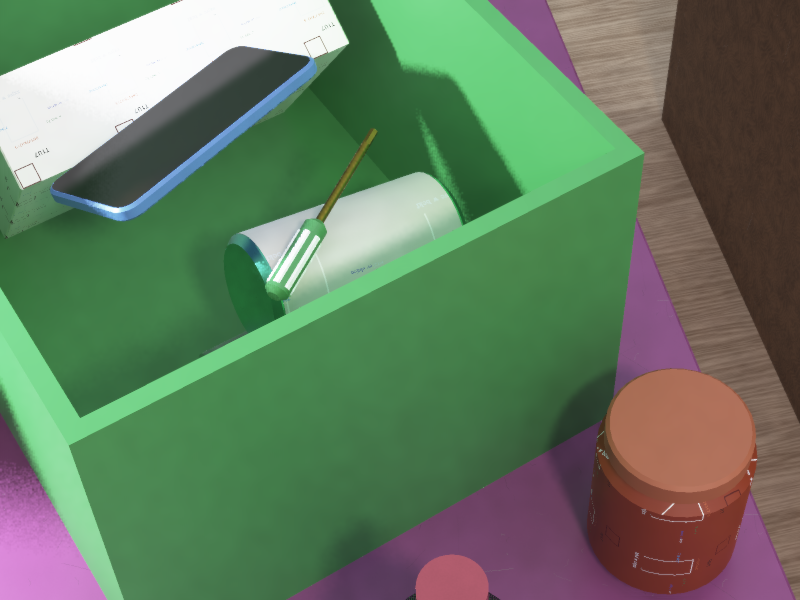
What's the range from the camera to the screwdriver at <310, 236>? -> 0.803m
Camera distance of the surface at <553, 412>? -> 0.873m
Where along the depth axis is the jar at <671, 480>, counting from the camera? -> 0.764m
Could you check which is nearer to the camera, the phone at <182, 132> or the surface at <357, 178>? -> The phone at <182, 132>
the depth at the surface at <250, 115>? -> 0.817m
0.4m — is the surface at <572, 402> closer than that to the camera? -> No
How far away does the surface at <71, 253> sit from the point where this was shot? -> 1.003m
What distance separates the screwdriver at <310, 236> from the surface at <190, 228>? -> 0.229m
